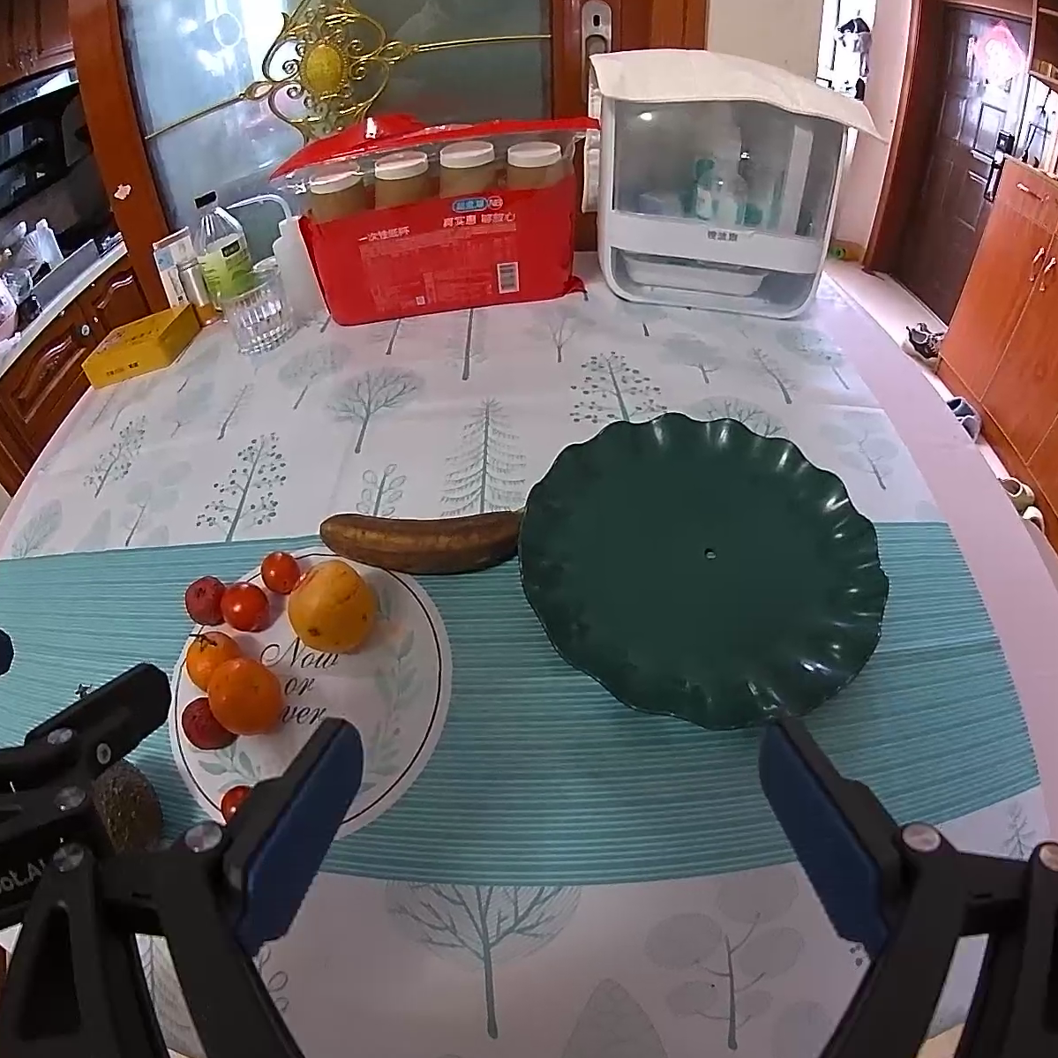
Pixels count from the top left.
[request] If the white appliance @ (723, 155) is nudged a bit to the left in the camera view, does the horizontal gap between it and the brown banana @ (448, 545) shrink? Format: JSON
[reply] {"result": "yes"}
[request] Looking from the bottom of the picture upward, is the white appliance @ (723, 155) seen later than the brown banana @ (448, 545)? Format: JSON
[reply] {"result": "yes"}
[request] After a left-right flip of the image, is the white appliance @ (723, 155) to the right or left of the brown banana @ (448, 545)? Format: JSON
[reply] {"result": "left"}
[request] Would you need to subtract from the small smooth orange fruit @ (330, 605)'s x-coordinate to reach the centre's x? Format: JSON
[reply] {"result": "no"}
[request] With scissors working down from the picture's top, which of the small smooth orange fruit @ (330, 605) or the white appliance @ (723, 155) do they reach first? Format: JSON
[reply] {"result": "the white appliance"}
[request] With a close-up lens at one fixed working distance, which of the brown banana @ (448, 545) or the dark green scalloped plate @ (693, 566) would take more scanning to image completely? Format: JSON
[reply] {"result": "the dark green scalloped plate"}
